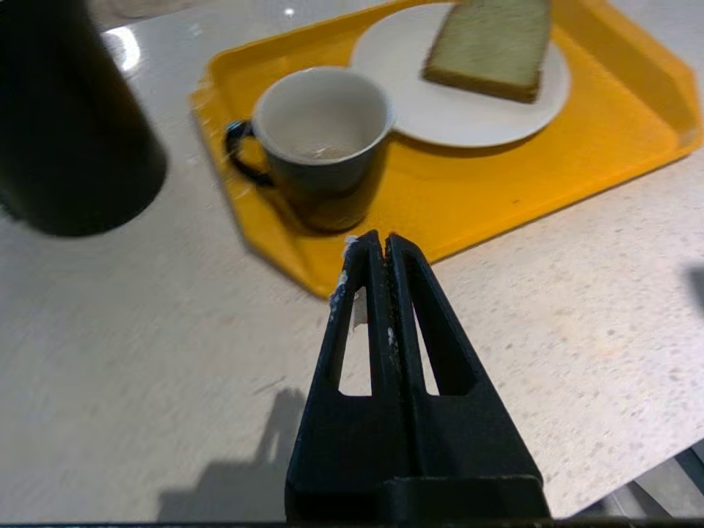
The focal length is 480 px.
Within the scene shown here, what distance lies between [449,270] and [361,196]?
0.092 meters

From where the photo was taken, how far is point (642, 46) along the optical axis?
0.483m

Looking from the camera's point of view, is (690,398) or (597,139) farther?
(597,139)

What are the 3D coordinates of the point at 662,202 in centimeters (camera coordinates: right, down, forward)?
(26.8, -5.4, 41.2)

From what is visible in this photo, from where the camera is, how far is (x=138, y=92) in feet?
1.556

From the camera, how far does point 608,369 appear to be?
13.09 inches

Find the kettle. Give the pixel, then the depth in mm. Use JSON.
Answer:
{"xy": [15, 117], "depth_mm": 293}

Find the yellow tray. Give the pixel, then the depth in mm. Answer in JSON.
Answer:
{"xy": [529, 183], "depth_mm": 420}

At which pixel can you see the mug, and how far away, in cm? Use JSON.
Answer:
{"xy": [320, 139], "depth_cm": 38.5}

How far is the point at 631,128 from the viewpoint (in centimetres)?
45.9

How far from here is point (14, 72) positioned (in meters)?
0.272

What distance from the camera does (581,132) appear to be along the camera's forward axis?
45.4 centimetres

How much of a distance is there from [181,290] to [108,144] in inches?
4.70

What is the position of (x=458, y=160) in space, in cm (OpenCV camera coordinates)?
(9.6, -9.5, 43.4)

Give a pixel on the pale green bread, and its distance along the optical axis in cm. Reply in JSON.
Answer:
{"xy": [493, 45], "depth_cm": 47.6}

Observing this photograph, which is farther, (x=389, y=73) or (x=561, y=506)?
(x=389, y=73)

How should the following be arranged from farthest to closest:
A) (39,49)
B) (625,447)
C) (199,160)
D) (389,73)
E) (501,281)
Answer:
(389,73)
(199,160)
(501,281)
(625,447)
(39,49)

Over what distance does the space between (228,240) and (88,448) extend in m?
0.177

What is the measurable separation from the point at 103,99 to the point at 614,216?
410mm

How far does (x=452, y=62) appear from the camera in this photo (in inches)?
18.47

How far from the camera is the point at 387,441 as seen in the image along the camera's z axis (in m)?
0.077

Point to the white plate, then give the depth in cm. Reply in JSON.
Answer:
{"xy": [455, 125], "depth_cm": 44.3}
